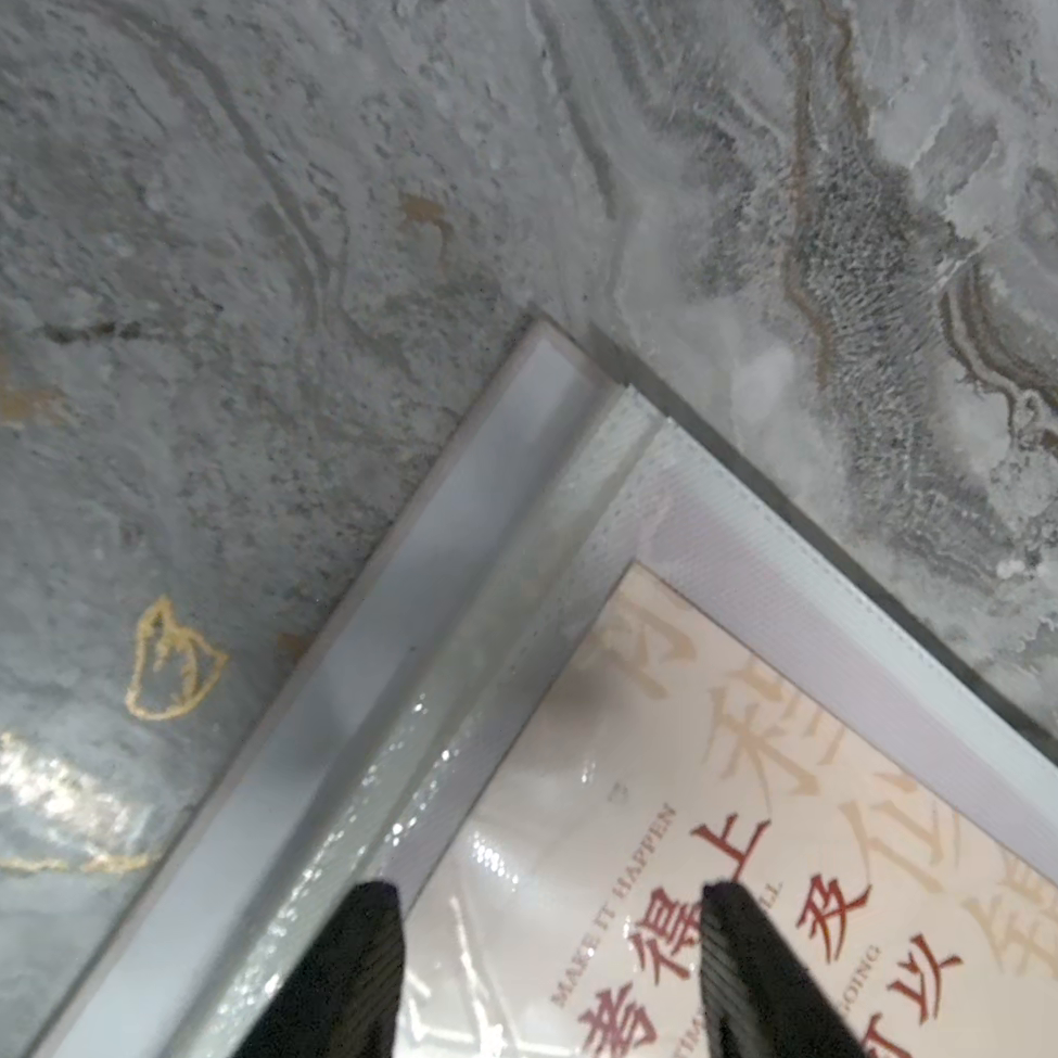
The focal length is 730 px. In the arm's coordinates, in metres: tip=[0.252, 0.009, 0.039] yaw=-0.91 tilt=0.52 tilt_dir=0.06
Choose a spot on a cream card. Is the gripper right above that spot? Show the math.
Cream card: at (677, 773)
Where the gripper would land: (516, 852)
Offset right in the picture ~ 0.028 m
Offset up in the picture ~ 0.010 m
Picture right, in the arm's axes = (cos(yaw), sin(yaw)) = (cos(-0.91), sin(-0.91)) = (0.614, -0.790)
Picture up, in the arm's axes = (-sin(yaw), cos(yaw)) = (0.790, 0.614)
Move = offset right * picture right + offset up * picture up = 0.028 * (0.614, -0.790) + 0.010 * (0.790, 0.614) = (0.025, -0.016) m
New position = tip + move = (0.252, 0.009) + (0.025, -0.016) = (0.277, -0.007) m
Distance to move = sqrt(0.025**2 + (-0.016)**2) = 0.030 m
Lined up (within 0.02 m)? 0.030 >= 0.02, so no
